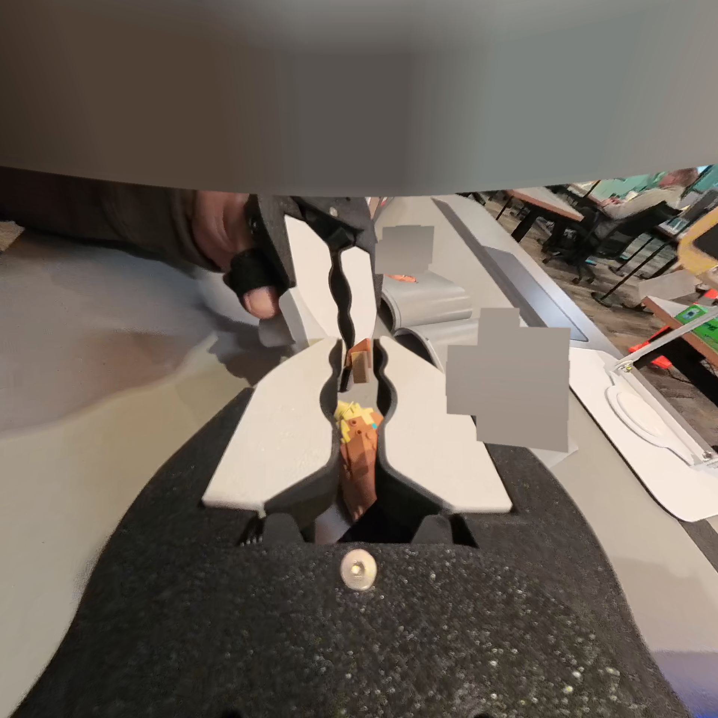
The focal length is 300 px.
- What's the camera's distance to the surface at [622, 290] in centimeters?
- About 385.0 centimeters
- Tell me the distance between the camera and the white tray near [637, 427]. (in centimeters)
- About 35.4 centimeters
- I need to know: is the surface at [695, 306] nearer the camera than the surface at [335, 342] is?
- No
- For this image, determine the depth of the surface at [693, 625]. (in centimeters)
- About 22.3 centimeters
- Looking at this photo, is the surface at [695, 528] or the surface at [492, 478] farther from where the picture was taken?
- The surface at [695, 528]
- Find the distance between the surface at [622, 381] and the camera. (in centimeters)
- About 41.7 centimeters
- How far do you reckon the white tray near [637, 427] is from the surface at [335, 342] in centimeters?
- About 42.0 centimeters
